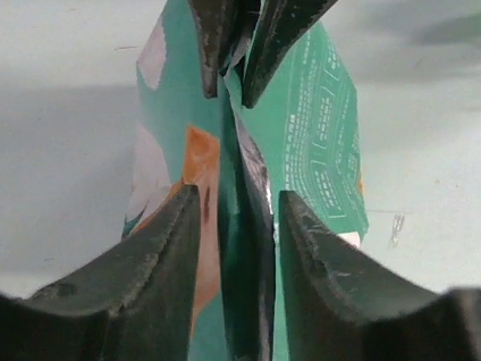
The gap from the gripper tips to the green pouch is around 3.5 inches.
